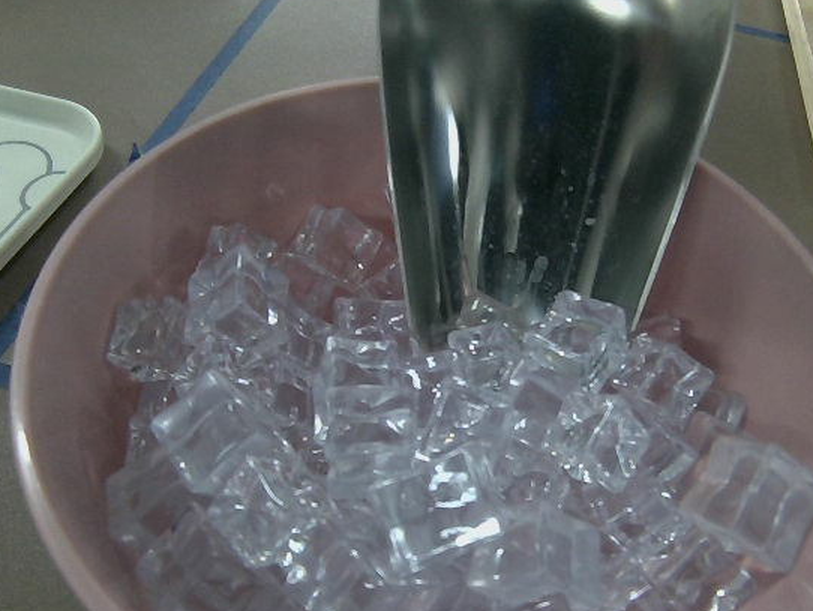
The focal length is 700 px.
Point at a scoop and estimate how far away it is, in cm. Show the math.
Location: (546, 114)
Edge pixels: (390, 170), (692, 170)
Size in pixels = 692 − 390 = 302 px
Actual size ≈ 8.9 cm
Distance = focal length × actual size ÷ size in pixels = 700 × 8.9 ÷ 302 = 20.6 cm
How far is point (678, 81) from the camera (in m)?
0.20
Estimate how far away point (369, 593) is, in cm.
16.4
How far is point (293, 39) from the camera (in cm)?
41.4
